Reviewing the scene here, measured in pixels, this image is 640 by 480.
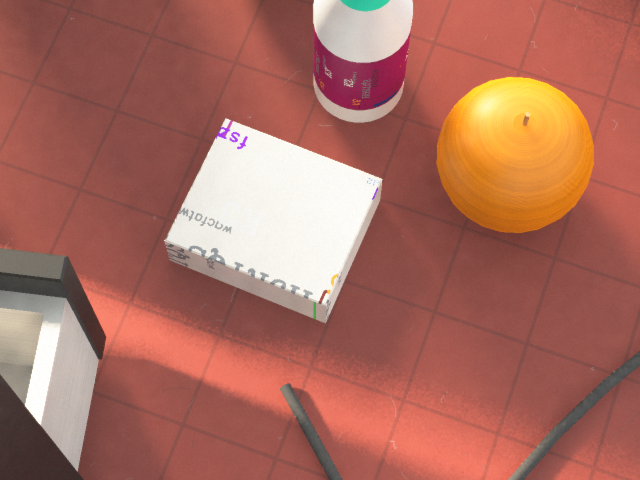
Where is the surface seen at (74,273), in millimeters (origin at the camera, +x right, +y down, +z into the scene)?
(-107, 15, 600)

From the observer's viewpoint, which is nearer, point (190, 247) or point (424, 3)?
point (190, 247)

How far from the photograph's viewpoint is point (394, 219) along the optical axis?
2.384 feet

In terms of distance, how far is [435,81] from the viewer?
0.756 metres

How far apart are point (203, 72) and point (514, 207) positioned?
0.196 m

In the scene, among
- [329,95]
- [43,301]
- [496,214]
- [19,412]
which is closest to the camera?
[19,412]

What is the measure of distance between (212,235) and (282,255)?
0.121ft

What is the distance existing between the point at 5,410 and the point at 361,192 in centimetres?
28.3

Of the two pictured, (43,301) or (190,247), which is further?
(190,247)

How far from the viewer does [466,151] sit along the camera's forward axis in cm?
67.3

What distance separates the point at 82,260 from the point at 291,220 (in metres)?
0.114

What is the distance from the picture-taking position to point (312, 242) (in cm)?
69.0

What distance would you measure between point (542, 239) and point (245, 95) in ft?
0.586

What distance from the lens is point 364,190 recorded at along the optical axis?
2.298 feet

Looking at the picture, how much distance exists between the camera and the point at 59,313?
1.956 ft

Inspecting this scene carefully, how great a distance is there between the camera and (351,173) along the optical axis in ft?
2.309

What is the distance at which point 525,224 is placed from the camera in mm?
683

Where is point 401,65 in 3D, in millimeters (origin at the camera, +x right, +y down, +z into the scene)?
(42, -90, 709)

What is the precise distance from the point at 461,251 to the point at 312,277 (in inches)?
3.42

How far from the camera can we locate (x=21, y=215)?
72.7 centimetres

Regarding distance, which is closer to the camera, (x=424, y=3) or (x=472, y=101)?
(x=472, y=101)

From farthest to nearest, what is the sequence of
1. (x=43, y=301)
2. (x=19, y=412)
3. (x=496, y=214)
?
1. (x=496, y=214)
2. (x=43, y=301)
3. (x=19, y=412)

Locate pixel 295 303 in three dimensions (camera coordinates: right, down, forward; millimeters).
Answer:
(-12, 32, 695)
